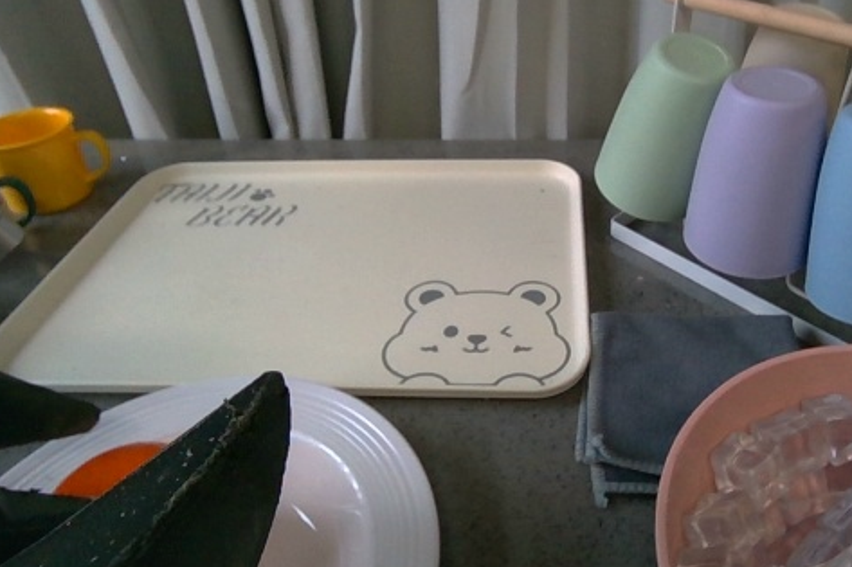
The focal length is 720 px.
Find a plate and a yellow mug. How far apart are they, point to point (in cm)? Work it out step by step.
Plate: pixel (375, 517), depth: about 32.2 cm
Yellow mug: pixel (33, 155), depth: about 56.5 cm
Gap in the image plane: about 37.7 cm
Depth gap = 56.5 - 32.2 = 24.3 cm
Straight-line distance = sqrt(gap in the image plane^2 + depth gap^2) = sqrt(37.7^2 + 24.3^2) = 44.9 cm
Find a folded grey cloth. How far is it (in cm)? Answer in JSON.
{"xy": [672, 371], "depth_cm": 40.5}
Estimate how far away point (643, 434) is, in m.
0.369
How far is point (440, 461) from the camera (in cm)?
37.6
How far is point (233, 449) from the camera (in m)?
0.082
